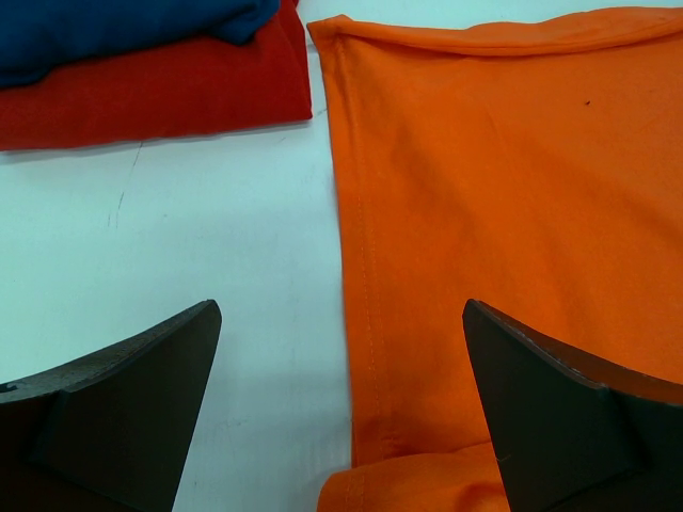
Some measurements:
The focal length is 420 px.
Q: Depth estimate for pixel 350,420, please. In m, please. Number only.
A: 0.189
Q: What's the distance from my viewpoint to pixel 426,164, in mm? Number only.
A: 239
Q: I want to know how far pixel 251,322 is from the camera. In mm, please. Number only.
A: 209
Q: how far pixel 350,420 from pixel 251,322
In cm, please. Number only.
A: 6.8
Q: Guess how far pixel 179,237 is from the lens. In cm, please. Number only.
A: 23.0
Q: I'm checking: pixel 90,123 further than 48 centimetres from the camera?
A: No.
